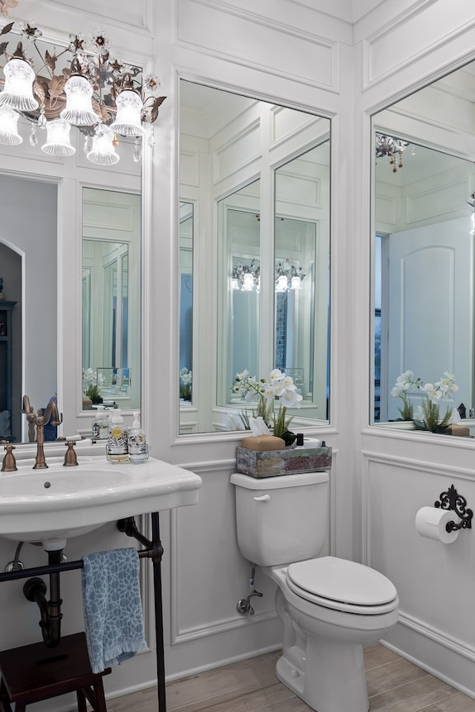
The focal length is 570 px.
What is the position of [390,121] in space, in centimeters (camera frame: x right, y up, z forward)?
(66, 100, 248)

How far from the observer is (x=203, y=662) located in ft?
7.33

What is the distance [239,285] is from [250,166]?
503mm

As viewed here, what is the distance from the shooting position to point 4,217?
1933 mm

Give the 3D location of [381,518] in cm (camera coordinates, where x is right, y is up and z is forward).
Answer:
(62, -70, 246)

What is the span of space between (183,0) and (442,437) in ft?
6.42

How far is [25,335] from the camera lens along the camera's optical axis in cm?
196

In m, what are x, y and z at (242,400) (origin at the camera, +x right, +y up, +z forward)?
(0.02, -0.19, 2.39)

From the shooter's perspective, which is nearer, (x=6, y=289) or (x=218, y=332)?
(x=6, y=289)

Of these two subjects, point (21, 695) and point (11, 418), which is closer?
point (21, 695)

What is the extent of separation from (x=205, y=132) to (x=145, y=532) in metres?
1.57

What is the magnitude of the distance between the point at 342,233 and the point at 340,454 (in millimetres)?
1002

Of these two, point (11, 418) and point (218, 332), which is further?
point (218, 332)

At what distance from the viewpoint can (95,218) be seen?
2.08 metres

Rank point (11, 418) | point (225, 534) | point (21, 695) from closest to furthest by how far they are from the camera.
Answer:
point (21, 695), point (11, 418), point (225, 534)

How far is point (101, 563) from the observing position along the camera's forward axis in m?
1.64

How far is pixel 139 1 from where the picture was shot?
2.16 m

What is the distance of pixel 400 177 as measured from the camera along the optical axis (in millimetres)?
2412

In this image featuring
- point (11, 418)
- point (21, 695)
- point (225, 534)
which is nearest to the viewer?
point (21, 695)

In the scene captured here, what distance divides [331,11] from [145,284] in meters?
1.53

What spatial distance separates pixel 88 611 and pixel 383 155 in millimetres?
2111

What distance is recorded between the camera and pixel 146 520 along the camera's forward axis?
2.16 metres

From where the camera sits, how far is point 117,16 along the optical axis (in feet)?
6.97
